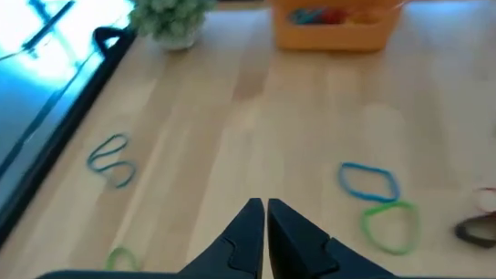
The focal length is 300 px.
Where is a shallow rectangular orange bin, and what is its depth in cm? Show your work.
Position in the image: (354, 37)
Edges: (273, 22), (397, 22)
Apparent span = 397 - 273 = 124 px
Actual span ~ 17.8 cm
Depth = focal length * actual span / apparent span = 300 * 17.8 / 124 = 43.1 cm
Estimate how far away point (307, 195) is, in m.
0.34
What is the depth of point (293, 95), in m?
0.44
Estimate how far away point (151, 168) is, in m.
0.40
